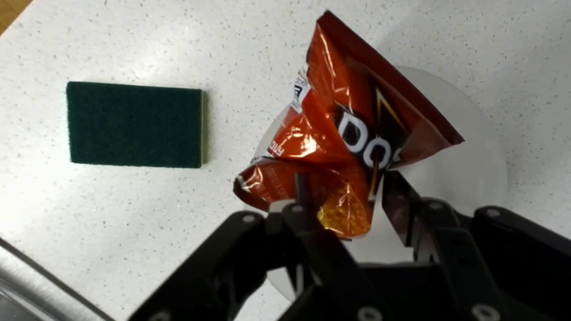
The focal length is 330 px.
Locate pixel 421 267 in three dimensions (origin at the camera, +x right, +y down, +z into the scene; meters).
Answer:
(0.040, 0.031, 0.097)

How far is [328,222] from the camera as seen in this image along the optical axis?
0.167 m

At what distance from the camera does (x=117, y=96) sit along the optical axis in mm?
275

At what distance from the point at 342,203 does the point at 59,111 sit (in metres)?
0.268

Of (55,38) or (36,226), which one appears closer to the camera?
(55,38)

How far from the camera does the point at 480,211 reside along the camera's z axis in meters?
0.121

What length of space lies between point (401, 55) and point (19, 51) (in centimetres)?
33.4

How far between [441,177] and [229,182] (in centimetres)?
18.7

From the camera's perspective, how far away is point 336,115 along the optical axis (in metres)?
0.150

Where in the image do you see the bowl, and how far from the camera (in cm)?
(484, 160), 24.9 cm

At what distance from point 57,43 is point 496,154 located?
1.199 ft

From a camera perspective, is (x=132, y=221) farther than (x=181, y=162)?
Yes

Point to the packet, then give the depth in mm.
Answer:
(319, 134), 158 mm

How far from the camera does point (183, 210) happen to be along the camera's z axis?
1.037 feet

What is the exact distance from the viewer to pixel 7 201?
298 millimetres

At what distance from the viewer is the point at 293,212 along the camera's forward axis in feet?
0.409

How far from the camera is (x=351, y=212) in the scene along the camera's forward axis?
16.4 centimetres

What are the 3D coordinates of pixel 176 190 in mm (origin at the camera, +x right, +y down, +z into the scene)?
(-106, 28, 312)

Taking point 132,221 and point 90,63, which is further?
point 132,221
